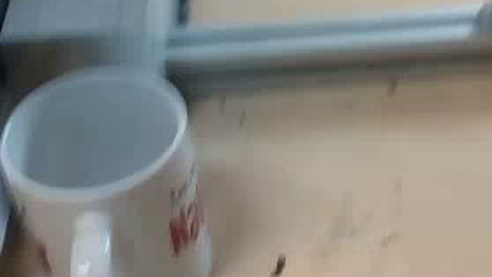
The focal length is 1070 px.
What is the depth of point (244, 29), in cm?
60.8
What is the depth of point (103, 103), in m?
0.497
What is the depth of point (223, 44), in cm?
59.9
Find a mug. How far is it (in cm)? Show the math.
Position in the image: (110, 194)
Edges: (44, 250), (197, 173)
Span in the image = √((197 - 44)² + (250 - 173)²) = 171 px
Physical span ≈ 7.3 cm
Distance = focal length · physical span / span in the image = 1070 · 7.3 / 171 = 45.7 cm
